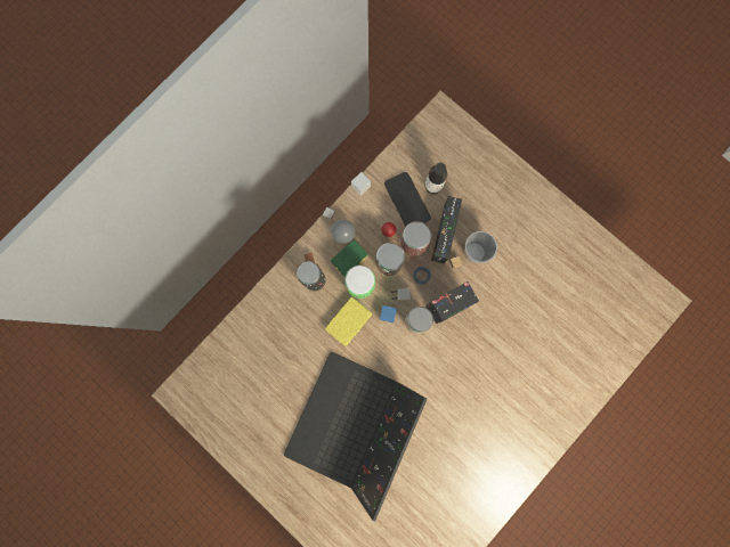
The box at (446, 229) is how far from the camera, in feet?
4.5 feet
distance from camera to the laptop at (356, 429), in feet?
4.5 feet
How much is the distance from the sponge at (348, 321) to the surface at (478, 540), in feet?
2.2 feet
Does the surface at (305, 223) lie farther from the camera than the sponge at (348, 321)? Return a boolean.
true
